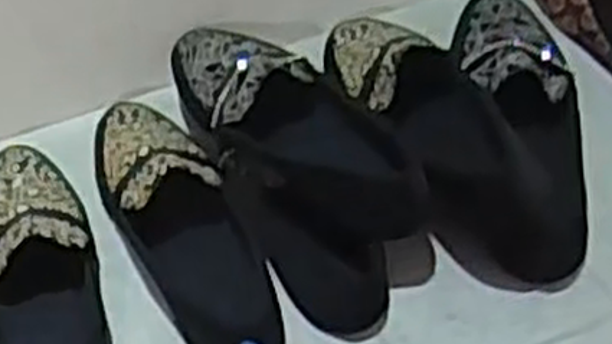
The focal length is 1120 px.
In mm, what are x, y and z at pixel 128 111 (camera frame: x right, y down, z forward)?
(-127, -44, 798)

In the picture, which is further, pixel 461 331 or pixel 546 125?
pixel 546 125

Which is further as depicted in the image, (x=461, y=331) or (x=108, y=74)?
(x=108, y=74)

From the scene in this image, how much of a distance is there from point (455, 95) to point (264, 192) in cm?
14.3

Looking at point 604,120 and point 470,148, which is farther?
point 604,120

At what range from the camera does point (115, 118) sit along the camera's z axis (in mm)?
792

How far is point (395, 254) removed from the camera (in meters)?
0.759

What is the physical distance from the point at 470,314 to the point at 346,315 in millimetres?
78

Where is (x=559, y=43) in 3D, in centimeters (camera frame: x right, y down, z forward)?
(18.7, -9.4, 86.4)

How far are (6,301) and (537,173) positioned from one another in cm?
34.9

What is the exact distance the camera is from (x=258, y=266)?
735 mm

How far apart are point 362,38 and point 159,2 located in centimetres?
15.4

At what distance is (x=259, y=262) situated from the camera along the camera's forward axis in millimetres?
736

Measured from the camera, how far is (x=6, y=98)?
0.785 meters

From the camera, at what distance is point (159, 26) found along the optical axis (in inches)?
31.45

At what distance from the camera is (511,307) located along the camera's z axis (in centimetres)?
72.7

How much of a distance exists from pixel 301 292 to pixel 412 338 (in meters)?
0.077

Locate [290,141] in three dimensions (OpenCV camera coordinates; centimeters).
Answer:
(-1.1, -2.0, 74.9)

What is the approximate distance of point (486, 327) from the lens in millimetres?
715

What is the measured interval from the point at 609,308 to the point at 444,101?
172mm

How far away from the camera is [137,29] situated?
0.795 m
